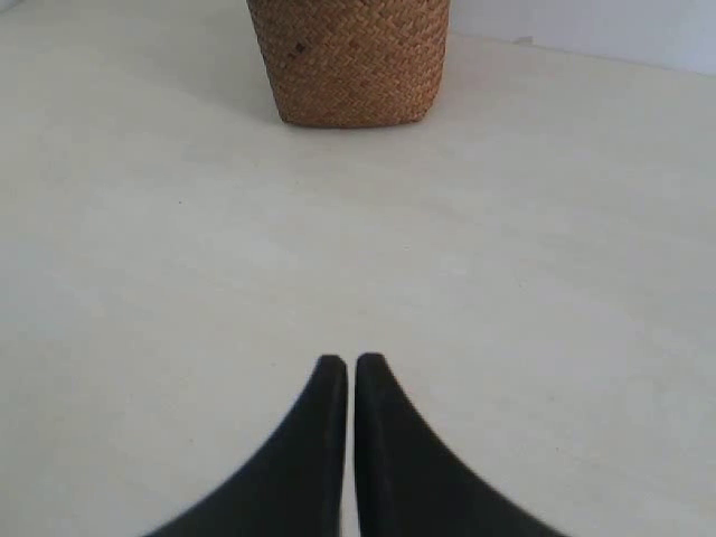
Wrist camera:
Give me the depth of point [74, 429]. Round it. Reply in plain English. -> Relative to the camera, point [74, 429] sits at a depth of 16 in.
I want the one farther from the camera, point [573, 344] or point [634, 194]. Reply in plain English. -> Out of point [573, 344] and point [634, 194], the one further from the camera is point [634, 194].
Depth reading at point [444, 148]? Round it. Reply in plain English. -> Point [444, 148] appears at a camera distance of 22 in.
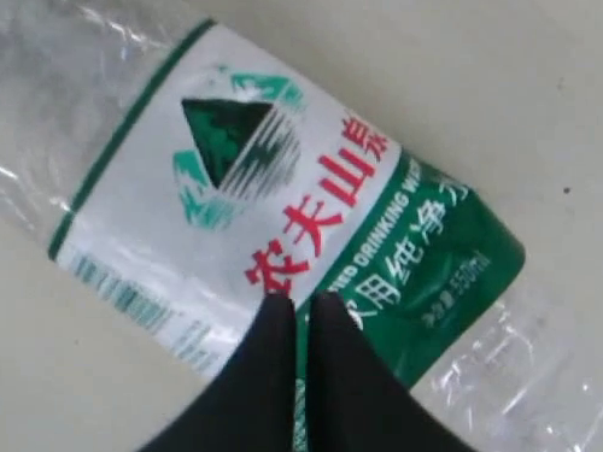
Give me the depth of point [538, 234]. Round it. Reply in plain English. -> Relative to the camera, point [538, 234] sits at a depth of 7 in.
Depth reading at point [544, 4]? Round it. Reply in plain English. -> Point [544, 4] appears at a camera distance of 6 in.
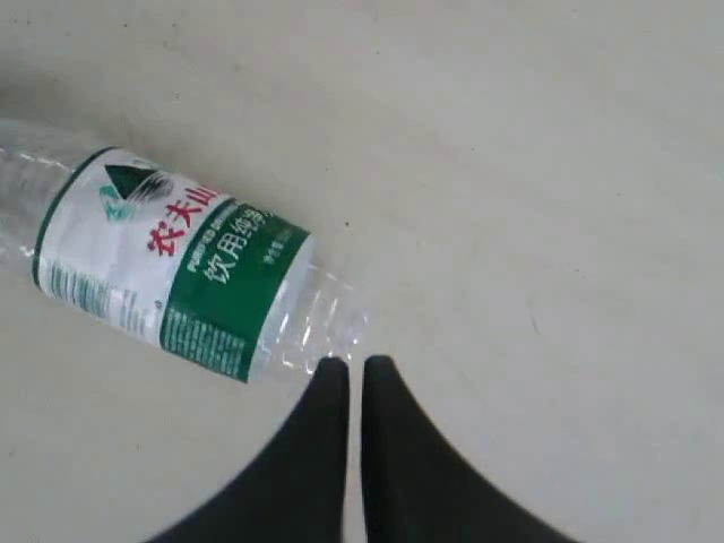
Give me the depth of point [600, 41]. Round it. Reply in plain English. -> Relative to the camera, point [600, 41] sits at a depth of 10 in.
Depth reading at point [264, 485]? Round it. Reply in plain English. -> Point [264, 485] appears at a camera distance of 3 in.
